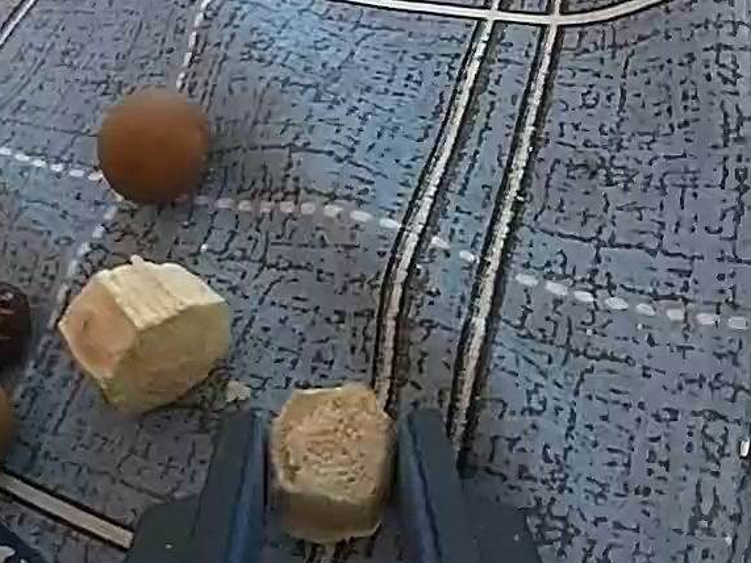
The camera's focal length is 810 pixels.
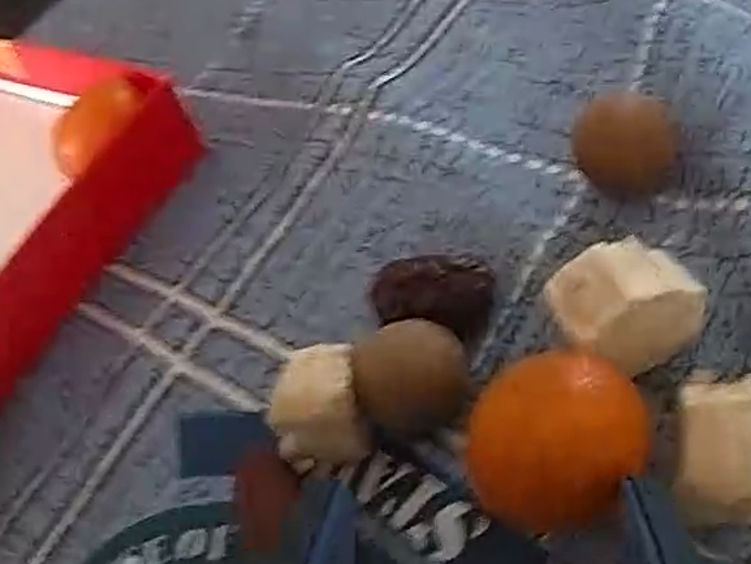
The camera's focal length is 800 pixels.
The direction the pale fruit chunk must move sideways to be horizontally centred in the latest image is left.
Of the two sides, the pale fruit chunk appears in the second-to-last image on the left.
